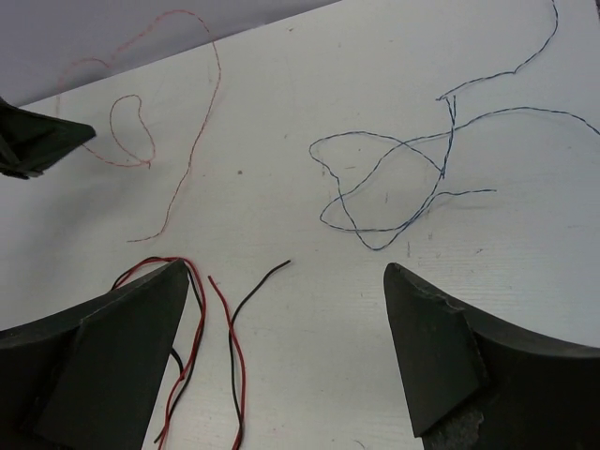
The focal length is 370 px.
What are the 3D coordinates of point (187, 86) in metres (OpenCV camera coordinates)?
(-0.167, -0.213, 0.541)

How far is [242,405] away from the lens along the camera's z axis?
15.38 inches

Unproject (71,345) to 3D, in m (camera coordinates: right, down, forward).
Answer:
(-0.047, 0.024, 0.074)

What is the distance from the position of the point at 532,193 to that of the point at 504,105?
0.095 metres

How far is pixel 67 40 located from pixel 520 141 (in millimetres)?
634

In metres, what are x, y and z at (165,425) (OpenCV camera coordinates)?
(-0.155, 0.224, 0.418)

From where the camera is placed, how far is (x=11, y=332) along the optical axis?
0.076m

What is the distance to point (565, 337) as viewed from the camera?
297 millimetres

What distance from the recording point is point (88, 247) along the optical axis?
21.41 inches

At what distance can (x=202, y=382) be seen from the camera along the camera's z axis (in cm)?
41.7

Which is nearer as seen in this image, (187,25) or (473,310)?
(473,310)

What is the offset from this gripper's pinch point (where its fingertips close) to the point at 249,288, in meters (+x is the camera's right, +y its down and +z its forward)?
(-0.052, 0.050, 0.273)

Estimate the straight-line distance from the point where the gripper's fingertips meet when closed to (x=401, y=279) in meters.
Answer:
0.047

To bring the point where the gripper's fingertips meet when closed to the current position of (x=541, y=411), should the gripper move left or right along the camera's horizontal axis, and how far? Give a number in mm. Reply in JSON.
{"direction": "right", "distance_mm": 44}

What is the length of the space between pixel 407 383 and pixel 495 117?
1.086 ft

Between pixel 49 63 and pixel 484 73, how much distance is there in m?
0.656

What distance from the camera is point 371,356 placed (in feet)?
1.158

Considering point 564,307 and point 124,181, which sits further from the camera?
point 124,181

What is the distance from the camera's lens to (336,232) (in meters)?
0.397

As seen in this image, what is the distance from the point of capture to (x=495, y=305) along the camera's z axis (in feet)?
1.056

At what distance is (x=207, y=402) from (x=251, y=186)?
256 millimetres

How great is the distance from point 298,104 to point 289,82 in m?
0.037

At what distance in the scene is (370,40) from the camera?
0.437 meters

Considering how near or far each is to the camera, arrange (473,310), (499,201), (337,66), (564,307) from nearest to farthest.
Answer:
1. (473,310)
2. (564,307)
3. (499,201)
4. (337,66)

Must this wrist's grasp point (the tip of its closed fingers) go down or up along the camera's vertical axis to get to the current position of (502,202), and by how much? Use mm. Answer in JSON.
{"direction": "up", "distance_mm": 42}

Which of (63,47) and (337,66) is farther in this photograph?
(63,47)

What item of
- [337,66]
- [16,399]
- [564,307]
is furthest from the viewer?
[337,66]
